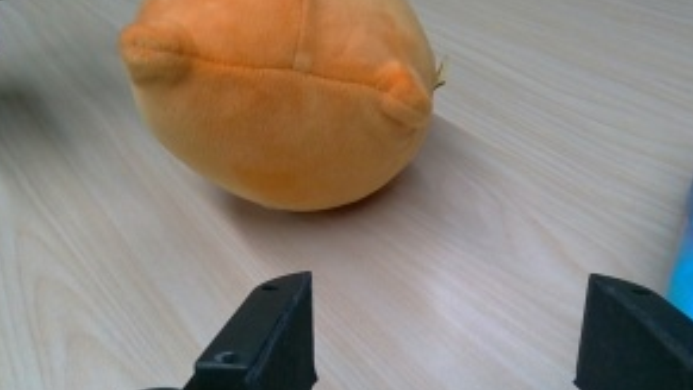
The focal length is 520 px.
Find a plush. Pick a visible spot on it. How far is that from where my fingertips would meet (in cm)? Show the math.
Where the fingertips would meet: at (438, 301), depth ≈ 11.2 cm
Plush: at (284, 74), depth ≈ 17.7 cm
Forward = object depth - fingertip depth = 17.7 - 11.2 = 6.5 cm
Right of the fingertips ≈ -4.7 cm
Down from the fingertips ≈ -7.4 cm
Distance = sqrt(forward^2 + right^2 + down^2) = sqrt(6.5^2 + (-4.7)^2 + (-7.4)^2) = 10.9 cm
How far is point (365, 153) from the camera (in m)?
0.205
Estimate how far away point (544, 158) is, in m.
0.278
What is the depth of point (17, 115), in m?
0.330
